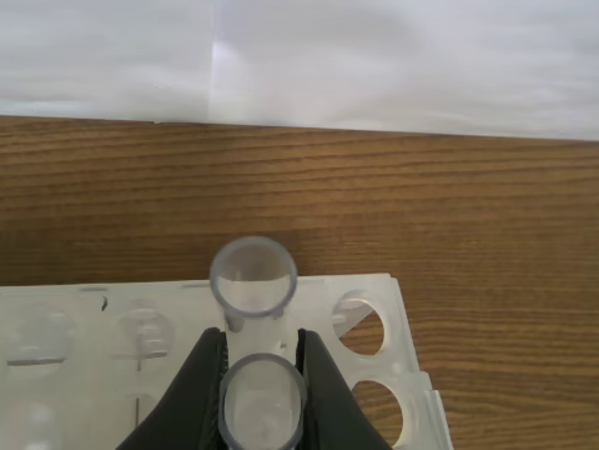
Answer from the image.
### Determine whether the surface at [301, 309] or the surface at [102, 21] is closer to the camera.
the surface at [301, 309]

### Determine whether the plain white backdrop at pixel [427, 56] or the surface at [192, 370] is closer to the camera.
the surface at [192, 370]

### Determine whether the surface at [298, 50] or the surface at [181, 305] is closer to the camera.
the surface at [181, 305]

### Determine whether the surface at [313, 433] or the surface at [16, 351] is closer to the camera.
the surface at [313, 433]

